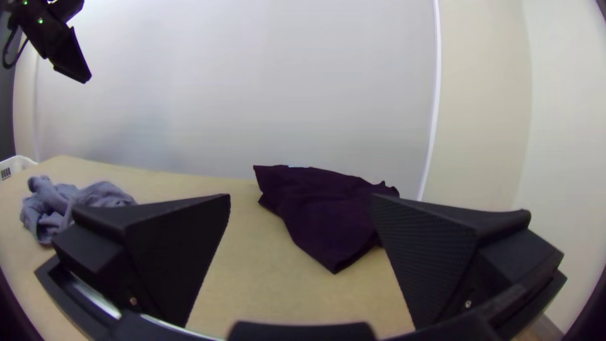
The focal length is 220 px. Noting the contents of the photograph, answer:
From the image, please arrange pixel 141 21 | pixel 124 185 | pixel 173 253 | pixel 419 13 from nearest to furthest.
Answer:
pixel 173 253 → pixel 124 185 → pixel 141 21 → pixel 419 13

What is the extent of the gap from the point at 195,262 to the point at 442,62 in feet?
2.692

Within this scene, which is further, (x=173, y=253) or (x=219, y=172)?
(x=219, y=172)

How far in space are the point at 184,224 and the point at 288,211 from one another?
0.988 feet

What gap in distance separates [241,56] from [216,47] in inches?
3.30

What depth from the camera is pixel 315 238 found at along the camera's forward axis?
0.955ft

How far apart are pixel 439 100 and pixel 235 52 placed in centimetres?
68.8

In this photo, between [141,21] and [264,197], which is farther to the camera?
[141,21]

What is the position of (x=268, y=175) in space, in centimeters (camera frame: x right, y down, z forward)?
(-7.2, 6.2, 44.0)

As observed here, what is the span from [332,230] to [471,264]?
0.887 feet

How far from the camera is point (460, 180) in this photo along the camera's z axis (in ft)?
1.770

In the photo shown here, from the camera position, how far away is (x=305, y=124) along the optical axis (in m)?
0.632

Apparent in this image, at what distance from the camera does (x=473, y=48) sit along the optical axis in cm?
45.1

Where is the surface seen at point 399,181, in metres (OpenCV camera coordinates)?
(0.343, 0.131, 0.712)

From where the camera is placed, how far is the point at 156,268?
4.5cm

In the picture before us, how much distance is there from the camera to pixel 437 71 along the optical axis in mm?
633

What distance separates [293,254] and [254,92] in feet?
1.502

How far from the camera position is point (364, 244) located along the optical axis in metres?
0.267

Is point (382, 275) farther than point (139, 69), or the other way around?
point (139, 69)

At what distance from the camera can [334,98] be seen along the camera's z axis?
626mm

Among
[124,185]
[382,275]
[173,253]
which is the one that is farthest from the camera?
[124,185]

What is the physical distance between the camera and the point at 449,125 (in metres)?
0.595

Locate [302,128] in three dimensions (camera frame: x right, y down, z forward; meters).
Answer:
(-0.002, -0.048, 0.634)
